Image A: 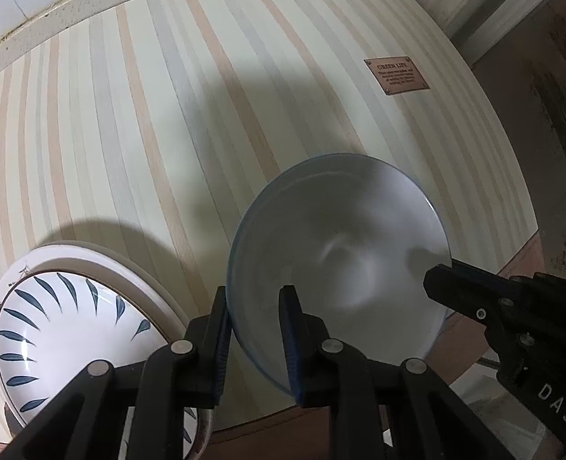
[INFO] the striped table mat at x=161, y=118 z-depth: 217 millimetres
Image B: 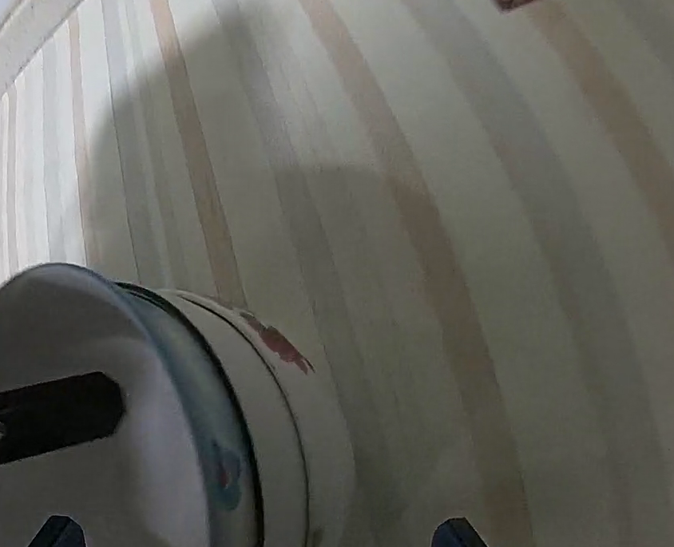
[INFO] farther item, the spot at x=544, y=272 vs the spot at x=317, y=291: the spot at x=317, y=291
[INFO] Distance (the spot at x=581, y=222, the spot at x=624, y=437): 61 millimetres
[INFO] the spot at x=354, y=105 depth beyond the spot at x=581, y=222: 42 millimetres
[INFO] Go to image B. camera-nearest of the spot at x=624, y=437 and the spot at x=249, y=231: the spot at x=624, y=437
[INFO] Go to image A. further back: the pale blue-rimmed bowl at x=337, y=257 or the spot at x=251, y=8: the spot at x=251, y=8
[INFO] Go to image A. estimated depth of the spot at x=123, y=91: 214 millimetres
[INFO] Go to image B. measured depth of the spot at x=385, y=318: 153 millimetres
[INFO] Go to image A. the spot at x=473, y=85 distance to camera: 288 millimetres
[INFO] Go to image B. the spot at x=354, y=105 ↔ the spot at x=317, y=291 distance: 71 millimetres
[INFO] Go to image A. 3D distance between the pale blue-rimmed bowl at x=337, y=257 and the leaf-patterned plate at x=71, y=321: 199 millimetres
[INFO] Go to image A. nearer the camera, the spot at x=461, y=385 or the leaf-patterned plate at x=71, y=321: the leaf-patterned plate at x=71, y=321
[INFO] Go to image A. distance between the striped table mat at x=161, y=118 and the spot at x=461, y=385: 408 millimetres
